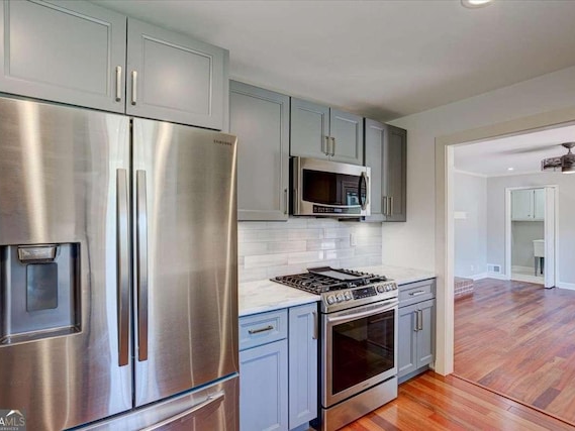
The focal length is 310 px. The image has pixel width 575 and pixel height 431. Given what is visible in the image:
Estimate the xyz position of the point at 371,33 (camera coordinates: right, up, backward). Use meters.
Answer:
(0.47, 1.02, -1.77)

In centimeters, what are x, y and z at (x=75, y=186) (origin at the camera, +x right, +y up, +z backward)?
(-81, 11, -119)

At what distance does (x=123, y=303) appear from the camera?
127cm

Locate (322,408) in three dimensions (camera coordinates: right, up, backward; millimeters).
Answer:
(230, -1264, -2059)

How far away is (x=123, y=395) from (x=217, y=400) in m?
0.45

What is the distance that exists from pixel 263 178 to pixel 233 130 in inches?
14.5

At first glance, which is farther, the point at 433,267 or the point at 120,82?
the point at 433,267

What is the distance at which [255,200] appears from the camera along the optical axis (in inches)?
83.9

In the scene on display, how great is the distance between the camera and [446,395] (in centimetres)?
254

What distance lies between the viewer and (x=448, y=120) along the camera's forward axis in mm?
2831

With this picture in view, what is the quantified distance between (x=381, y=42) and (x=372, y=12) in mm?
309

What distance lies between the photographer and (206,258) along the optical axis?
4.90ft

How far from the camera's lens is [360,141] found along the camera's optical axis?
2.75 meters

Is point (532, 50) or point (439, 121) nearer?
point (532, 50)

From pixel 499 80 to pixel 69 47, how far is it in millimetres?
2708

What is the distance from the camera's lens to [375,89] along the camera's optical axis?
8.34ft

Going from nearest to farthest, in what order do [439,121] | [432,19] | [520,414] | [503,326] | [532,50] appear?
[432,19]
[532,50]
[520,414]
[439,121]
[503,326]

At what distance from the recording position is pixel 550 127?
7.32 ft

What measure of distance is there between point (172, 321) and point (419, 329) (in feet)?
7.17

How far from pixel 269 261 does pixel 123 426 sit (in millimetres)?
1454

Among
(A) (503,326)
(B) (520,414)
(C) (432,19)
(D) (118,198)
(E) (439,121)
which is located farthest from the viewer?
(A) (503,326)

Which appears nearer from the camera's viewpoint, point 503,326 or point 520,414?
point 520,414

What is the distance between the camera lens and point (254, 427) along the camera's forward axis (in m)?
1.79
